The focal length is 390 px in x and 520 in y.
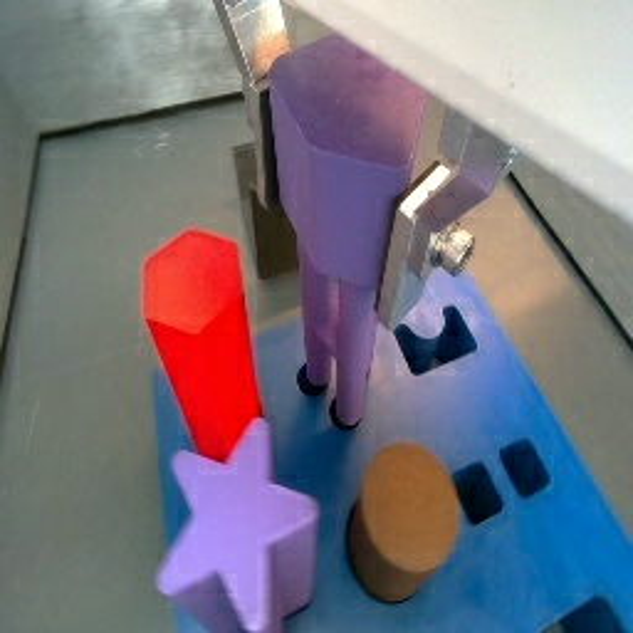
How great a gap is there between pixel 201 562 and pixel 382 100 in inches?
4.66

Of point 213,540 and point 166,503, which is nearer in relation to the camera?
point 213,540

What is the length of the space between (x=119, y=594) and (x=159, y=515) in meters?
0.04

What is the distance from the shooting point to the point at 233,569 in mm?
101

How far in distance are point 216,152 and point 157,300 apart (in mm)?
327

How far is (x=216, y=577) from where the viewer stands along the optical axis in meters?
0.10

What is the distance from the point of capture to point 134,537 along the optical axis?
9.67 inches

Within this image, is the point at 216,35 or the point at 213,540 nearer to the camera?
the point at 213,540

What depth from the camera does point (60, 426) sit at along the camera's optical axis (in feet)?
0.92

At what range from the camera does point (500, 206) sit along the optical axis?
15.70 inches

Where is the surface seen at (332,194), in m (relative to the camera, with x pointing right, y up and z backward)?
(0.007, 0.029, -0.121)

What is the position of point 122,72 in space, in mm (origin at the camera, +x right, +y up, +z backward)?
(-216, 214, -444)

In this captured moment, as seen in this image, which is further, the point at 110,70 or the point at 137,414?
the point at 110,70

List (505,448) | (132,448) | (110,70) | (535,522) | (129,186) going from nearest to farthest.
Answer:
1. (535,522)
2. (505,448)
3. (132,448)
4. (129,186)
5. (110,70)

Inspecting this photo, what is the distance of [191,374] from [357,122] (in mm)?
93

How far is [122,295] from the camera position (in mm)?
337

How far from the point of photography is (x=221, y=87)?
0.47m

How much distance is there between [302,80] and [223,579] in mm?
116

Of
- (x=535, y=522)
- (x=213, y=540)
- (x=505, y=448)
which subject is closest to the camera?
(x=213, y=540)

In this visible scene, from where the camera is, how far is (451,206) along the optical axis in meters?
0.11

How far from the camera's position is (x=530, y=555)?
0.20 m

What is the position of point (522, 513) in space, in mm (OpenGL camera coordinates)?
(116, -79, -207)

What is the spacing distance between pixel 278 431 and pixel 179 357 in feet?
0.31
